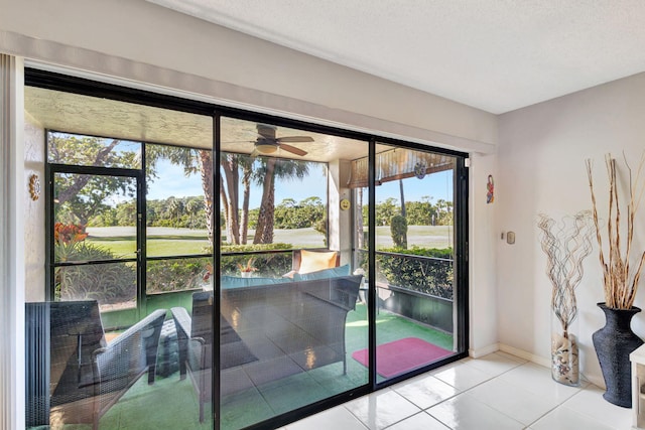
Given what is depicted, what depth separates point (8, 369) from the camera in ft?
4.25

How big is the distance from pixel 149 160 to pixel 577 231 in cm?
356

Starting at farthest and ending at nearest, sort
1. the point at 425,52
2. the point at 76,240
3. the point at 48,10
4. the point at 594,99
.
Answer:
the point at 594,99, the point at 425,52, the point at 76,240, the point at 48,10

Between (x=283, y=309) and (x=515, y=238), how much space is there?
2588 mm

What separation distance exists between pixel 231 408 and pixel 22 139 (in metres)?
1.94

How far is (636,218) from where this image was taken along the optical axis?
7.78 ft

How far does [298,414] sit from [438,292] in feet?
5.95

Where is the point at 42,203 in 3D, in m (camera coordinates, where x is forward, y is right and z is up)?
(1.52, -1.45, 0.06)

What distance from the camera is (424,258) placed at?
3.01 metres

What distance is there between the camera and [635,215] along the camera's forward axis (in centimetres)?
238

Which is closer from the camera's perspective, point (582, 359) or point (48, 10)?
point (48, 10)

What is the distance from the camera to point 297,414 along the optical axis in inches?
85.4

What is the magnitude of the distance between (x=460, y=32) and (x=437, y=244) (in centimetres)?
195

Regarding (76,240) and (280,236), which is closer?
(76,240)

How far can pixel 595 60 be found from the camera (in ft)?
7.02

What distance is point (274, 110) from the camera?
195 cm

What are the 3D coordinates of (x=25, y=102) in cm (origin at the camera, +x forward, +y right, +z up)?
(145, -147, 56)

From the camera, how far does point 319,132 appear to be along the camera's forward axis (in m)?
2.31

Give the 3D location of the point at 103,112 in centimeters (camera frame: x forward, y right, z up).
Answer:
(165, -123, 58)

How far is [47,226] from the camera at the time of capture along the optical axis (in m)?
1.55

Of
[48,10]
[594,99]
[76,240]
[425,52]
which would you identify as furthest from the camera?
[594,99]

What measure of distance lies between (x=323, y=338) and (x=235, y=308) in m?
0.79

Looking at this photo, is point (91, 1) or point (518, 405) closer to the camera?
point (91, 1)
